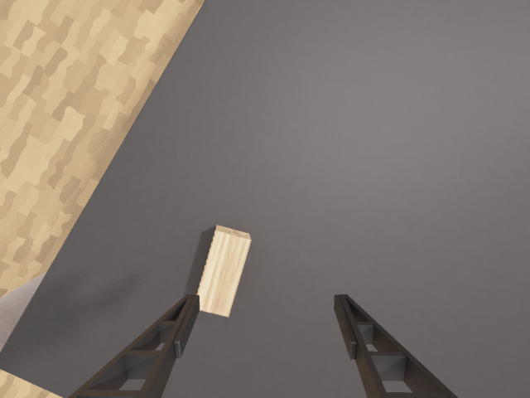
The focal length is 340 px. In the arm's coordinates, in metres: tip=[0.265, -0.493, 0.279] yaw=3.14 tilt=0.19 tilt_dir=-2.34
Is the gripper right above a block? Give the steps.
Block: at (223, 270)
Spot straight below the gripper: (240, 211)
Offset right in the image ≈ -0.026 m
Offset up in the image ≈ -0.070 m
Image right, in the arm's axes = (cos(yaw), sin(yaw)) = (cos(3.14), sin(3.14)) = (-1.000, 0.002)
Image up, in the arm's axes = (-sin(yaw), cos(yaw)) = (-0.002, -1.000)
Move = offset right × image right + offset up × image up = -0.026 × (-1.000, 0.002) + (-0.070) × (-0.002, -1.000) = (0.026, 0.070) m
New position = tip + move = (0.265, -0.493) + (0.026, 0.070) = (0.291, -0.423) m
Distance to move = √(0.026² + 0.070²) = 0.075 m
Lined up (within 0.02 m)? 0.075 ≥ 0.02, so no
